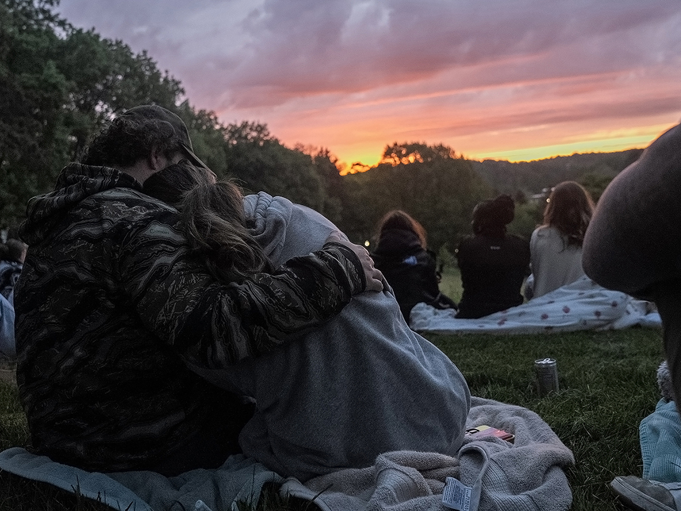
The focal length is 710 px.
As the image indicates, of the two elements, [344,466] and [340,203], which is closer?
[344,466]

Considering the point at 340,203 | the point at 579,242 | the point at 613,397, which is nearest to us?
the point at 613,397

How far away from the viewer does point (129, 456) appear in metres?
2.40

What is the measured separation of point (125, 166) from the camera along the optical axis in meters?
2.52

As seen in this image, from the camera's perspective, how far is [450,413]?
242 cm

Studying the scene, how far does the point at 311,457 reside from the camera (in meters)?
2.32

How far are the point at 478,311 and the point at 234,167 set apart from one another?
38345 millimetres

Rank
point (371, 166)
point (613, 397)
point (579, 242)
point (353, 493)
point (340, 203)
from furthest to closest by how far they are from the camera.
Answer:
point (371, 166) > point (340, 203) > point (579, 242) > point (613, 397) > point (353, 493)

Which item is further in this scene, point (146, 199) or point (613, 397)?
point (613, 397)

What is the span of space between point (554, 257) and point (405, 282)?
1.63m

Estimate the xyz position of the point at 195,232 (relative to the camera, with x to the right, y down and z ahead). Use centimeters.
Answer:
(-45, -7, 217)

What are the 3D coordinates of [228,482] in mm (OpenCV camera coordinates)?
(-371, 749, 2323)

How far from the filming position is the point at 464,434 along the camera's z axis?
2538mm

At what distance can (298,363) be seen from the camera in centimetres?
225

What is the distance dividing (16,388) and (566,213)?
17.9ft

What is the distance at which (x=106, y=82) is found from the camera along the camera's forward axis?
27.8 meters

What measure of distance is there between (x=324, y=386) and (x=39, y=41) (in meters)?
26.4

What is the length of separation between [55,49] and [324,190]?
92.5 ft

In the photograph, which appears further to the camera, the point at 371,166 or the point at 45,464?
the point at 371,166

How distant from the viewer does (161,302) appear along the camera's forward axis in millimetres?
2106

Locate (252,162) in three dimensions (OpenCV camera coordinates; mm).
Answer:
(-5569, -5893, 44653)

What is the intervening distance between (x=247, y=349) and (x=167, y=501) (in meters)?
0.60

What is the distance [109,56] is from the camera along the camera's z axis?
27681 mm
